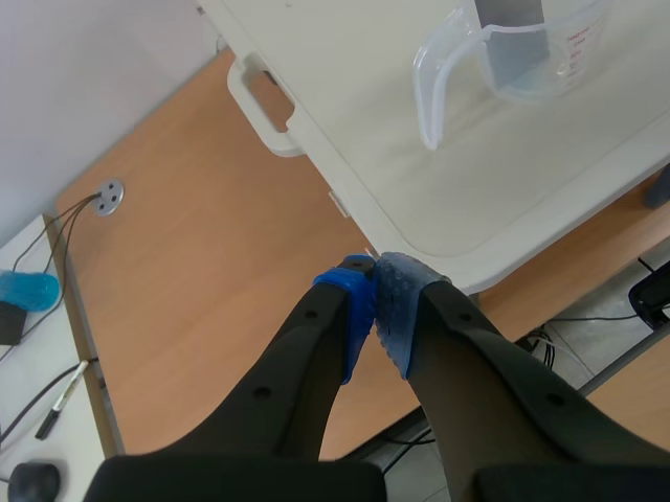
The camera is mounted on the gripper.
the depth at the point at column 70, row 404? 63.4 centimeters
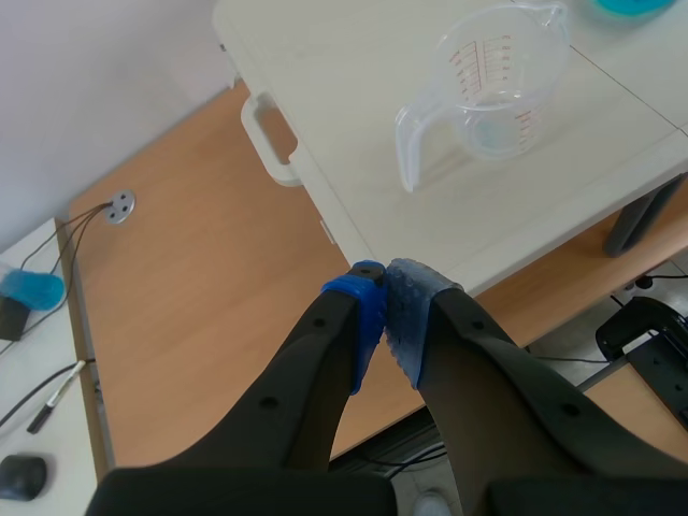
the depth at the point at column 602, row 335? 54.1 centimeters
